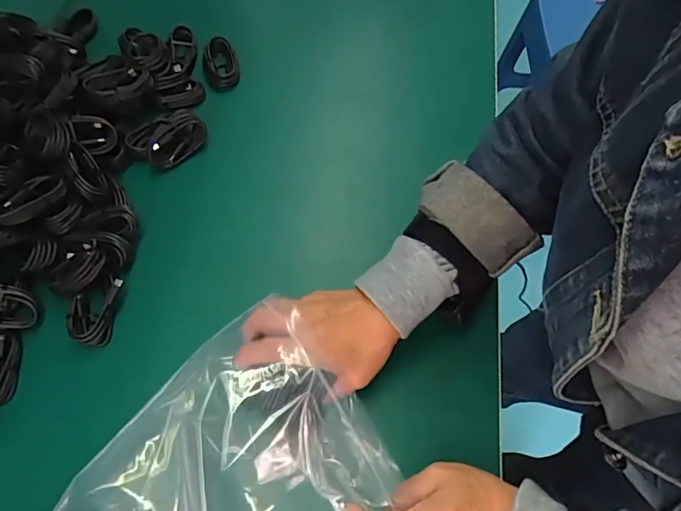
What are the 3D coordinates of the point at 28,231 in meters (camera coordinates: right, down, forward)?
(-0.316, -0.023, 0.451)

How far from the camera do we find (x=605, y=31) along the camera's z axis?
0.29m

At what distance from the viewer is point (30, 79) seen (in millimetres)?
526

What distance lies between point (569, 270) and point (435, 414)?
0.19 metres

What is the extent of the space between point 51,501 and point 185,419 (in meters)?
0.20

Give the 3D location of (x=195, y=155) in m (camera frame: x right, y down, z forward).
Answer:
(-0.176, -0.120, 0.559)

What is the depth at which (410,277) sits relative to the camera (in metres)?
0.37

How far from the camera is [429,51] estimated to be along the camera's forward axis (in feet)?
3.40

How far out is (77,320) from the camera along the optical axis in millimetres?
440

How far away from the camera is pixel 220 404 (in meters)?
0.41

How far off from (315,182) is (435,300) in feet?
1.11

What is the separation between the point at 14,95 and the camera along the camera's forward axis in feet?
1.70

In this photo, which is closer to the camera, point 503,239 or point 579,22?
point 503,239

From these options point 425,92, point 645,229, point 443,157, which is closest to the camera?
point 645,229

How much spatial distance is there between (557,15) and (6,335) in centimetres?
125.4

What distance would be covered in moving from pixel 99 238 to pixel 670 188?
0.47 meters

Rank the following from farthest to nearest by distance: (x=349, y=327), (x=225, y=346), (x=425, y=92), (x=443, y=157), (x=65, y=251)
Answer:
1. (x=443, y=157)
2. (x=425, y=92)
3. (x=65, y=251)
4. (x=225, y=346)
5. (x=349, y=327)

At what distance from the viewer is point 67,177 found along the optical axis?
18.66 inches

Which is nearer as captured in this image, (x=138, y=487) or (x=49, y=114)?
(x=138, y=487)

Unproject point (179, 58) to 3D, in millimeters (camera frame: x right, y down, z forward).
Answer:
(-216, -259, 621)

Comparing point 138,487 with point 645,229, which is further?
point 138,487

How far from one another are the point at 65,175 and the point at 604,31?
48.1cm

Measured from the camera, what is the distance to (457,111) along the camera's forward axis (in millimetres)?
1198
